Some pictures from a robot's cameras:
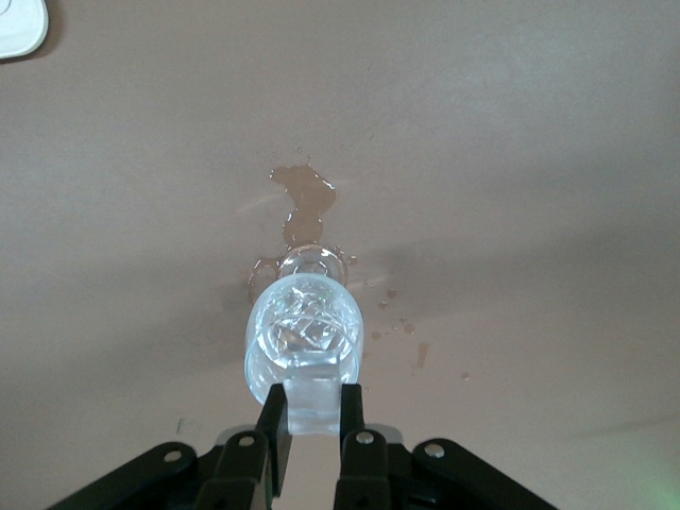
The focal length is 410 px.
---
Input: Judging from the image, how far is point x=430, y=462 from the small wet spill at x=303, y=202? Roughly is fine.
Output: Around 320 millimetres, point to point.
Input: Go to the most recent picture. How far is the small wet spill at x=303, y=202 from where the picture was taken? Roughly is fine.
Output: I'd say 400 millimetres.
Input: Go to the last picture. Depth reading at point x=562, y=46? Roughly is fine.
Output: It's 379 millimetres away.
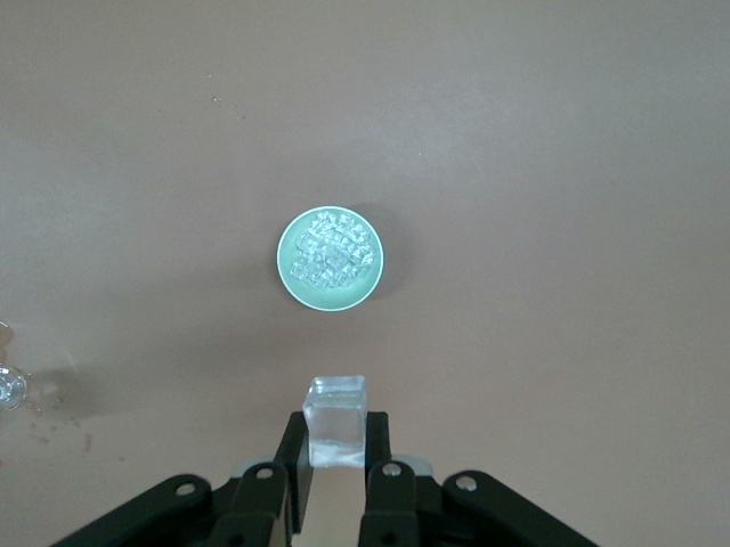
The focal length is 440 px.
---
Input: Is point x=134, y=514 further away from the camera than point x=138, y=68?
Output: no
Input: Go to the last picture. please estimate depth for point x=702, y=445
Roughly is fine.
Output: About 668 millimetres.
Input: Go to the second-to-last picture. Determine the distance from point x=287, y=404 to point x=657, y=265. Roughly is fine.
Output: ~449 millimetres
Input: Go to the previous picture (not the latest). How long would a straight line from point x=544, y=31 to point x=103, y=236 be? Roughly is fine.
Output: Roughly 461 millimetres.
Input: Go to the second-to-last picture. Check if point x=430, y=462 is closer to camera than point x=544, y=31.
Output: yes
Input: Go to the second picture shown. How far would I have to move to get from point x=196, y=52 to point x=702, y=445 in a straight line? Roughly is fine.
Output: Best guess: 918 millimetres.
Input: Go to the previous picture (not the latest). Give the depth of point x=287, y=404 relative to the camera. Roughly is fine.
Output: The camera is 149 millimetres from point x=287, y=404.
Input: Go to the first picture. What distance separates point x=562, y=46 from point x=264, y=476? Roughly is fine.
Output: Straight line: 435 millimetres.
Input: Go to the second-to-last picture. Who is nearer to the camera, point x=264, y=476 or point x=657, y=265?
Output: The closer one is point x=264, y=476.
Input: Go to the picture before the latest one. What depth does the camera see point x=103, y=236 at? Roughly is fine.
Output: Looks like 400 millimetres.
